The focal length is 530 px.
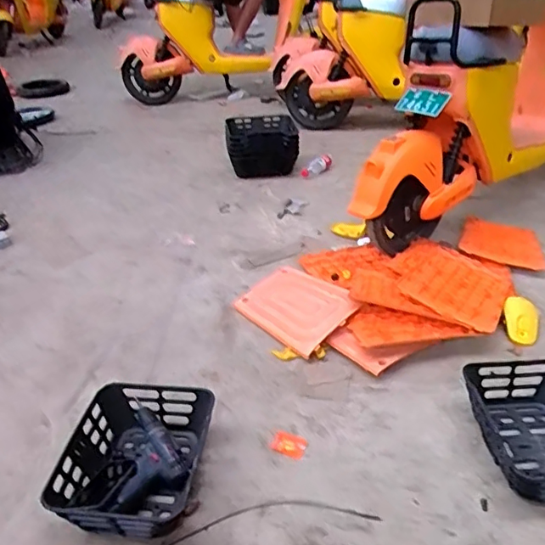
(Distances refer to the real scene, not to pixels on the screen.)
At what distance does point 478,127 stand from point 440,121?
137 mm

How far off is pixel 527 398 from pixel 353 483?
1.590 ft

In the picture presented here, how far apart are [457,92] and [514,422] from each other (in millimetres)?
1008

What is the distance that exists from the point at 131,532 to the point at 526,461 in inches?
31.42

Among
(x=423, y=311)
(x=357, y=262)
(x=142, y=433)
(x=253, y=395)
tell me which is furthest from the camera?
(x=357, y=262)

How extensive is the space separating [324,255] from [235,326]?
0.468 m

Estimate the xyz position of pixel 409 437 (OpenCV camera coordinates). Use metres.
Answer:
(0.299, 0.360, 1.163)

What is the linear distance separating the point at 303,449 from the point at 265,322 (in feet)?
1.497

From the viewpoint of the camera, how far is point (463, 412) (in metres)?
1.218

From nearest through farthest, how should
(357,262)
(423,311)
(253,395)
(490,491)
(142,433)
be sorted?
1. (490,491)
2. (142,433)
3. (253,395)
4. (423,311)
5. (357,262)

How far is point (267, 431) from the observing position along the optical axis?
1204 mm

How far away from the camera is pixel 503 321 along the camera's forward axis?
1.444m

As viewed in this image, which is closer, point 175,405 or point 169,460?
point 169,460

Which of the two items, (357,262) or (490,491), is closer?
(490,491)

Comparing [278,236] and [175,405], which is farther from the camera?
[278,236]

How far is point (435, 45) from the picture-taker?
64.38 inches

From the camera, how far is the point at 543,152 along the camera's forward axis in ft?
6.555

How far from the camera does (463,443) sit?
3.784 feet

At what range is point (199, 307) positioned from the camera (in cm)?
157.7

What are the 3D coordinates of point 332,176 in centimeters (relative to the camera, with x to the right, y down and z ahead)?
(30.0, -47.9, 267.7)

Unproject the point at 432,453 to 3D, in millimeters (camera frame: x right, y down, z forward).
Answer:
(339, 384, 1128)

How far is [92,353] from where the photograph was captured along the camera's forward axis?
5.071 ft

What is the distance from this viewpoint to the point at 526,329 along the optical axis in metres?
1.447
